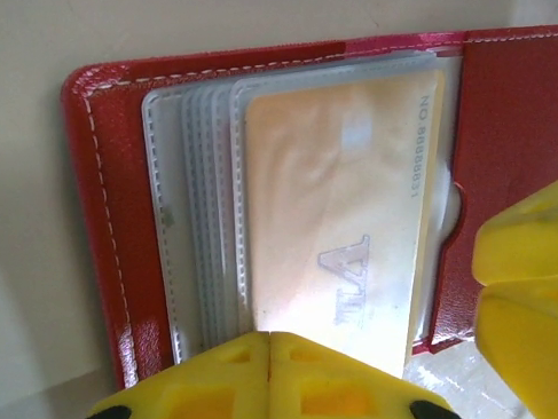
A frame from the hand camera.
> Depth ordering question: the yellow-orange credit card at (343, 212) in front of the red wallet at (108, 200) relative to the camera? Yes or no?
No
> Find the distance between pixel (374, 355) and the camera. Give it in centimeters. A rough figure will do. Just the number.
12
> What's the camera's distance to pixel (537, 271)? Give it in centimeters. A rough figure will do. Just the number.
10
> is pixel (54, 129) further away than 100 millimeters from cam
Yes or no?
No
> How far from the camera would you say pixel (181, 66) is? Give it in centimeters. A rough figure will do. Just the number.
7
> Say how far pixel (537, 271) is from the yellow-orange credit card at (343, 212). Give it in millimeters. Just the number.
46
